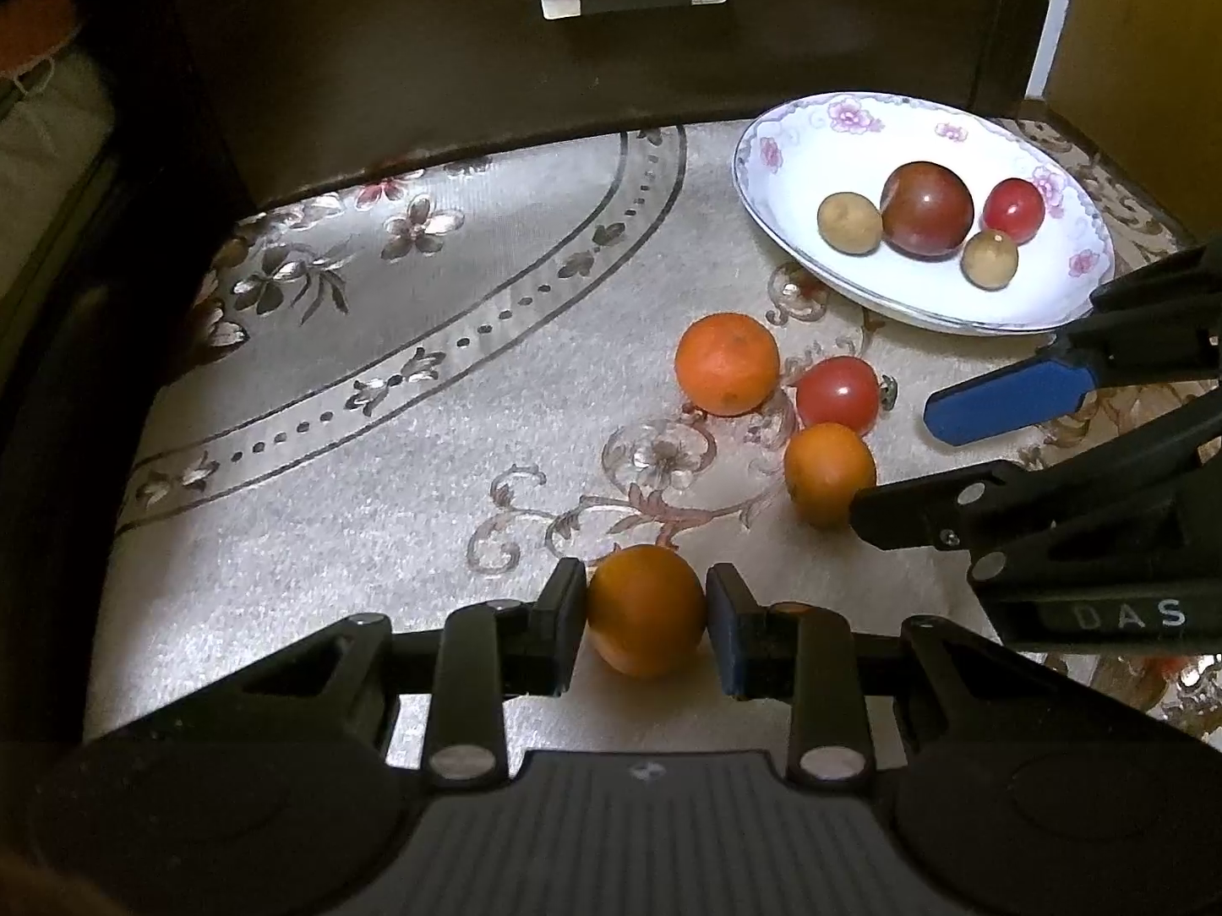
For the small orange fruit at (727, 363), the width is 0.04 m.
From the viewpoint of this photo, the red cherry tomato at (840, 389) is 0.20 m away.
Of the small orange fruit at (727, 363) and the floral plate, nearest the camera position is the small orange fruit.
